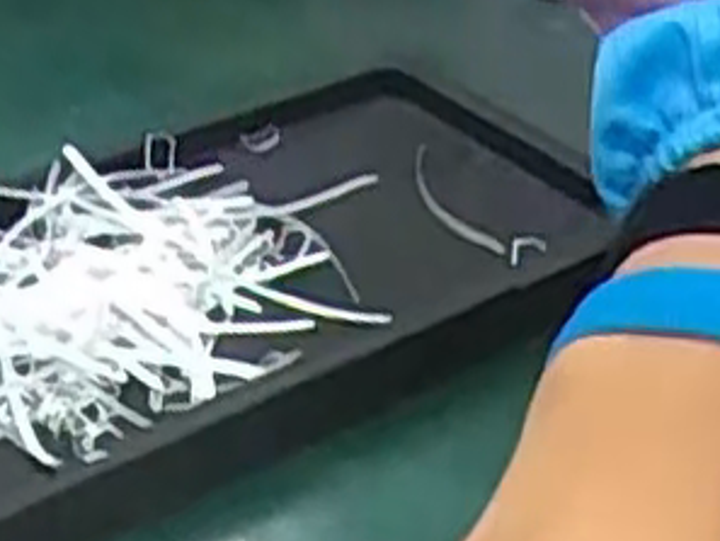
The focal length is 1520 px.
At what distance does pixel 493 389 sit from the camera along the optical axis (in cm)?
42.1

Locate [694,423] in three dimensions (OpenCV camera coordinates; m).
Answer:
(0.061, 0.028, 0.275)

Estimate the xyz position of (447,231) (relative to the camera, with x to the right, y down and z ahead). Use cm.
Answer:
(2.8, -1.3, 49.1)

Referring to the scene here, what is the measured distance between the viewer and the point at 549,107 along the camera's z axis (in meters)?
0.726

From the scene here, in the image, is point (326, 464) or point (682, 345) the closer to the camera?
point (682, 345)

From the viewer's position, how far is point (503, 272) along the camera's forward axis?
45.1 cm

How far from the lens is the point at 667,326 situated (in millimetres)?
294

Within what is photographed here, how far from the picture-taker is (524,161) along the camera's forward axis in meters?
0.518

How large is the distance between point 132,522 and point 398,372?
86 mm

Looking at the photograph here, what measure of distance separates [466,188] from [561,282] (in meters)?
0.083

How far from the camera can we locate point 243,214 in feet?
1.578

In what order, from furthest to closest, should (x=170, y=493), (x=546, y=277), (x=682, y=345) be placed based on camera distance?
(x=546, y=277), (x=170, y=493), (x=682, y=345)

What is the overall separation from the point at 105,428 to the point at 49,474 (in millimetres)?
29

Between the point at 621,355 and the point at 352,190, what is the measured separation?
0.734 feet

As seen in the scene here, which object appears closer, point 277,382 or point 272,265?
point 277,382

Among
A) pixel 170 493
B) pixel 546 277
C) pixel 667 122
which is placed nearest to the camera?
pixel 667 122

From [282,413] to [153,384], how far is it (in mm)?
40

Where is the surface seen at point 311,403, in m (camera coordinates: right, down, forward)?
(-0.013, 0.036, 0.413)

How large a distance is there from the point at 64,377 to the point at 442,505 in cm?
11.0

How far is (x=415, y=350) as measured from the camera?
426 mm

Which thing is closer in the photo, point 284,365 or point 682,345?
point 682,345

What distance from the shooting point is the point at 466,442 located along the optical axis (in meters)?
0.412

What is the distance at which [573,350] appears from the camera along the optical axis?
30.3cm
